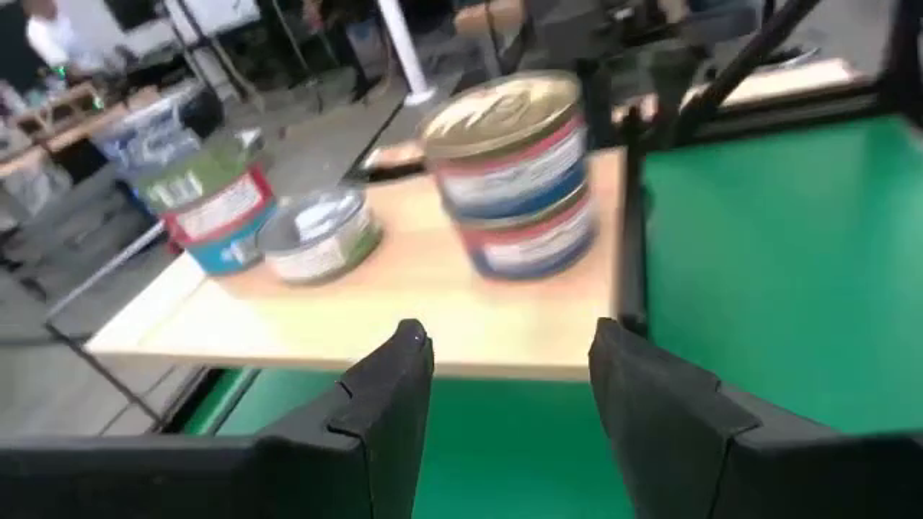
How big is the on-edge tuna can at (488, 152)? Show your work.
Real span ≈ 7.8 cm
Edges: (430, 167), (584, 128)
Apparent span = sqrt((584 - 430)^2 + (167 - 128)^2) = 159 px
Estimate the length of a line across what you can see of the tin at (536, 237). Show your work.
Real span ≈ 7.2 cm
Edges: (470, 257), (594, 221)
Apparent span = sqrt((594 - 470)^2 + (257 - 221)^2) = 129 px
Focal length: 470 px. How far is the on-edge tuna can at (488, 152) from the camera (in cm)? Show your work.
Distance from the camera = focal length * real span / apparent span = 470 * 7.8 / 159 = 23.1 cm
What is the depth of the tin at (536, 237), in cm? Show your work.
Distance from the camera = focal length * real span / apparent span = 470 * 7.2 / 129 = 26.2 cm
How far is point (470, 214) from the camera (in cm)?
24.0
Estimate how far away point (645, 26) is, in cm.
33.8
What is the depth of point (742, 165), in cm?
53.3
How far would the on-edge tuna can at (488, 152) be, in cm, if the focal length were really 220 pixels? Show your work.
Distance from the camera = focal length * real span / apparent span = 220 * 7.8 / 159 = 10.8 cm
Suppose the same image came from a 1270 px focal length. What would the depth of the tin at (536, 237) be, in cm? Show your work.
Distance from the camera = focal length * real span / apparent span = 1270 * 7.2 / 129 = 70.9 cm
